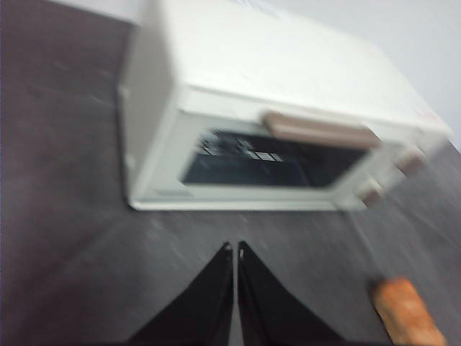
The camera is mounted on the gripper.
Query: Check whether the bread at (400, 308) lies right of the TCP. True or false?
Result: true
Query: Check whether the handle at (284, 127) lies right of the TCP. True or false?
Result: true
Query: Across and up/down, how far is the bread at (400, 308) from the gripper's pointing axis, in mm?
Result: right: 214 mm; down: 242 mm
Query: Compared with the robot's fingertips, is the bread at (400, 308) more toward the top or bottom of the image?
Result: bottom
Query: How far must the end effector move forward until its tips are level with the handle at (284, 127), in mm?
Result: about 158 mm
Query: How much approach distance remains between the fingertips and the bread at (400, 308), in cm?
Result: about 22.4 cm
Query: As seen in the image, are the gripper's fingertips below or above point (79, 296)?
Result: above
